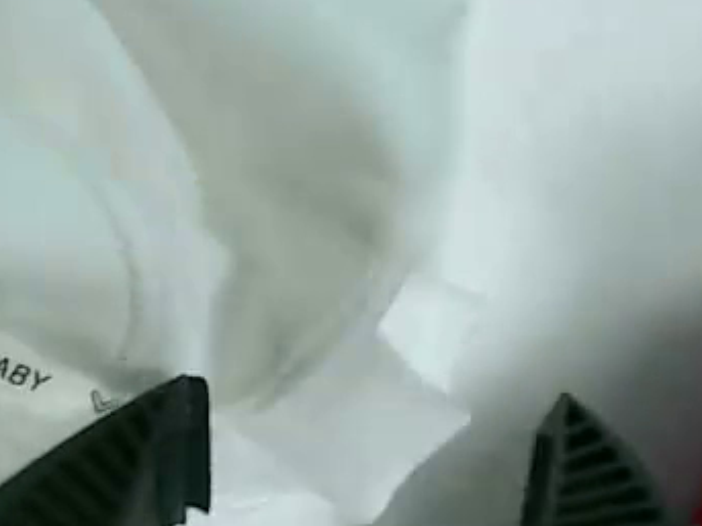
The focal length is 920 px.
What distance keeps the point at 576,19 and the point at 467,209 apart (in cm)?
4.0

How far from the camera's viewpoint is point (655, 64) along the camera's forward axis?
0.594 feet

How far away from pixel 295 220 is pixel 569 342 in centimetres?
6.3

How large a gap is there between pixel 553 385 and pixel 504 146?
0.163ft

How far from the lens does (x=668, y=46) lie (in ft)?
0.59

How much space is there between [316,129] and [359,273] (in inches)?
1.14

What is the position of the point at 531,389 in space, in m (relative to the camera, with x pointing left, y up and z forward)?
(-0.036, -0.026, 0.190)

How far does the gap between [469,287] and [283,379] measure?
0.150 feet

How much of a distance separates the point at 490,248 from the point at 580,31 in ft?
0.14

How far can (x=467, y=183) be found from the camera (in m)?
0.18

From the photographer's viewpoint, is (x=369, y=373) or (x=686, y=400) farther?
(x=686, y=400)

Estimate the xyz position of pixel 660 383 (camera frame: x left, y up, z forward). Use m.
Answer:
(-0.062, -0.025, 0.194)

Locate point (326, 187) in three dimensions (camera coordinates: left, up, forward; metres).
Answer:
(0.005, 0.014, 0.170)

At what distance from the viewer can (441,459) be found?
189 mm

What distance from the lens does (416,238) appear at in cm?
17.8

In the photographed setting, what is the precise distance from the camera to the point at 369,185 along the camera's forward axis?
0.17 metres

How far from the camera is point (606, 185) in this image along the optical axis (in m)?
0.18

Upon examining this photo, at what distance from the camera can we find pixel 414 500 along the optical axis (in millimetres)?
190

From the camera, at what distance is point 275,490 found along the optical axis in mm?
177
